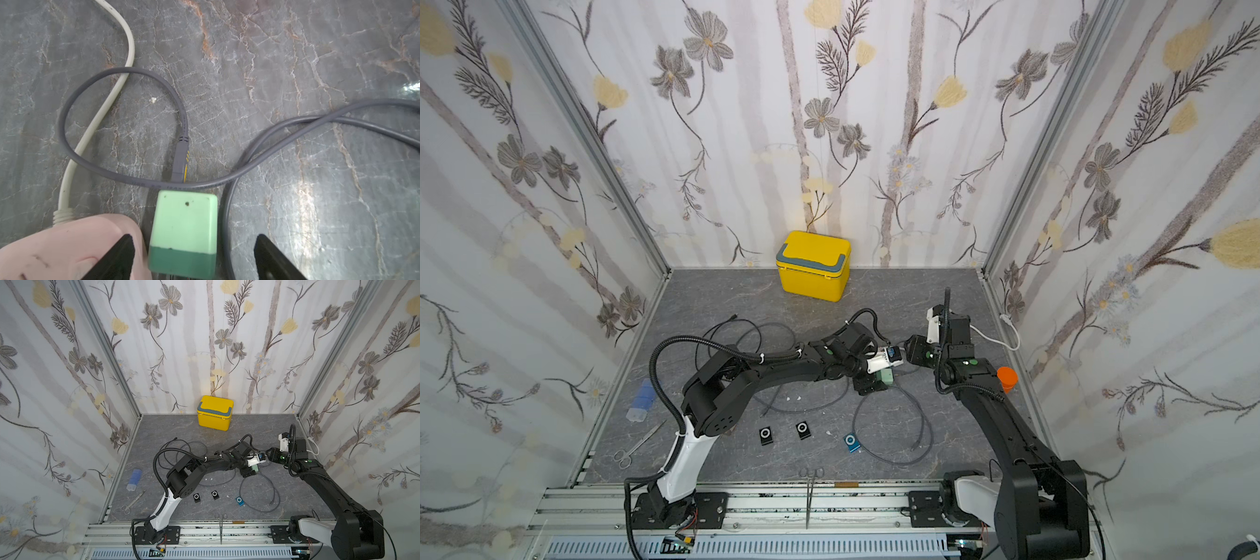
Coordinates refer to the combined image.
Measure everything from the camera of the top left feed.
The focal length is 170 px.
How much further along its pointing direction must the tool tip go to reach the level of the green charger located at (184, 223)? Give it in millimeters. Answer in a sentence.
Counting only the direction the gripper points, the green charger located at (184, 223) is ahead of the jaw tips by 11 mm.

pointing at the green charger located at (184, 223): required horizontal and vertical move
Give it in millimeters. Answer in a sentence.
The lateral and vertical move bringing the gripper in line with the green charger located at (184, 223) is 5 mm left and 2 mm up.

